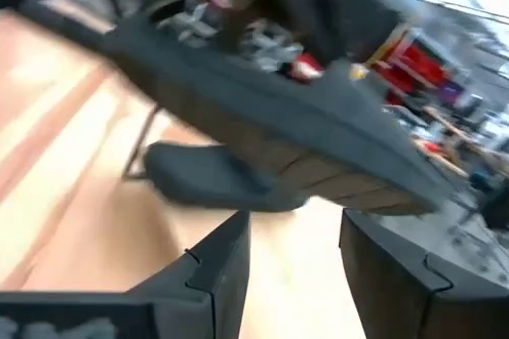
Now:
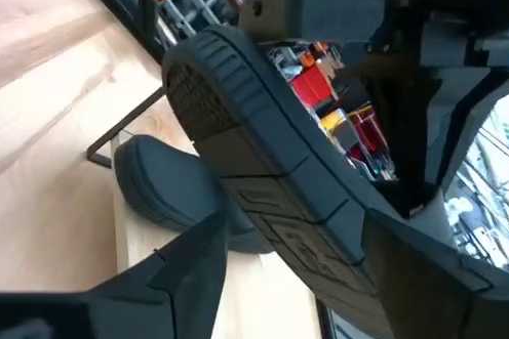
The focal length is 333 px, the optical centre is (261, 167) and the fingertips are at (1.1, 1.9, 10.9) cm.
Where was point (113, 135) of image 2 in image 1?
[135, 153]
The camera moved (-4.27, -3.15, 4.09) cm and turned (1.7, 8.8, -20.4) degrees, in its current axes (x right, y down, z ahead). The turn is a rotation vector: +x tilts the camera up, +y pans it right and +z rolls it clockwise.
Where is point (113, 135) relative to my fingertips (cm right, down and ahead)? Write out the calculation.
In image 1: (135, 153)
Lens distortion: small
With the camera's turn undone = (135, 153) rotated by (-1.7, -8.8, 20.4) degrees = (86, 107)
Shift in y = 107 − 135 = -28 px
Pixels from centre = 107 − 167 = -60 px
Depth = (focal length × move down − pixels from centre × move ahead) / shift = (333 × (-3.15) − (-60) × 4.09) / (-28) = (-1048.95 − (-245.4)) / (-28) = -803.55 / (-28) = 28.7 cm
Right of the camera ≈ -13.0 cm
Down from the camera ≈ -2.8 cm
Offset = (right, down, depth) − fingertips = (-13.0, -2.8, 28.7) − (1.1, 1.9, 10.9) = (-14.1, -4.7, 17.8) cm
Would closing now pinch that exact spot? no
